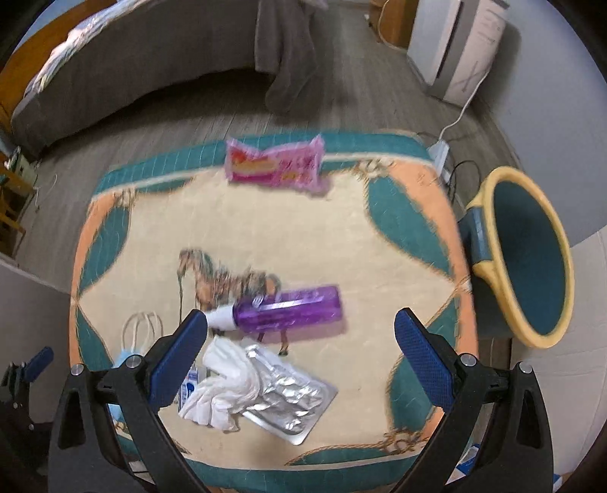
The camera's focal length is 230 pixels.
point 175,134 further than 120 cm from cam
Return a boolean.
False
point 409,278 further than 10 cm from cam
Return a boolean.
True
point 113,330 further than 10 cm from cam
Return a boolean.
True
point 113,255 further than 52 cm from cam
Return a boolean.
False
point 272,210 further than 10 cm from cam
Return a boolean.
True
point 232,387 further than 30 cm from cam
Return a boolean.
False
